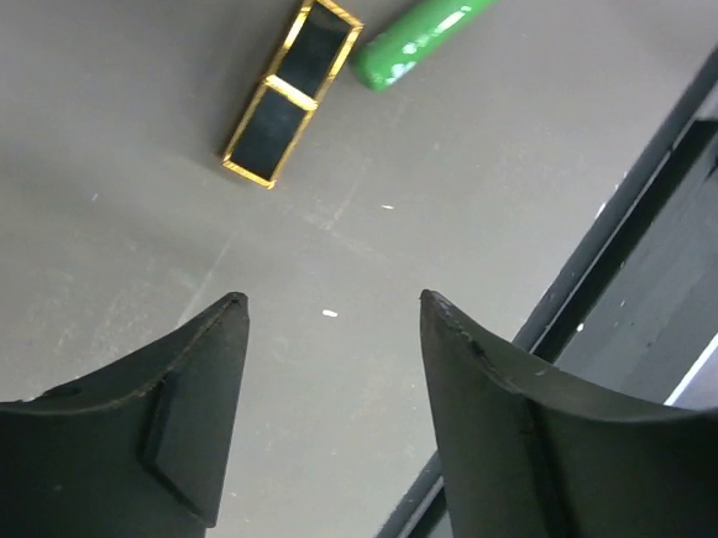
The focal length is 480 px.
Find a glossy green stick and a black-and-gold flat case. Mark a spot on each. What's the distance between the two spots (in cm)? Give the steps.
Glossy green stick: at (425, 26), depth ≈ 20.0 cm
Black-and-gold flat case: at (292, 90), depth ≈ 19.0 cm
Difference in the image plane ≈ 6.2 cm
Depth difference = 20.0 - 19.0 = 1.0 cm
Straight-line distance = √(difference in the image plane² + depth difference²) = √(6.2² + 1.0²) = 6.3 cm
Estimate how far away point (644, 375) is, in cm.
33.4
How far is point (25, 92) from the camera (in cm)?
17.9
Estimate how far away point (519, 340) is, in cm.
30.5
